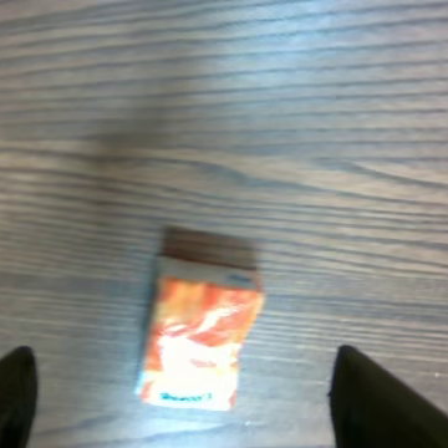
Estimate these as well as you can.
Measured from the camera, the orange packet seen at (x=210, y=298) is 19.0 centimetres away.
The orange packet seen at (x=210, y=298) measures 4.5 centimetres across.
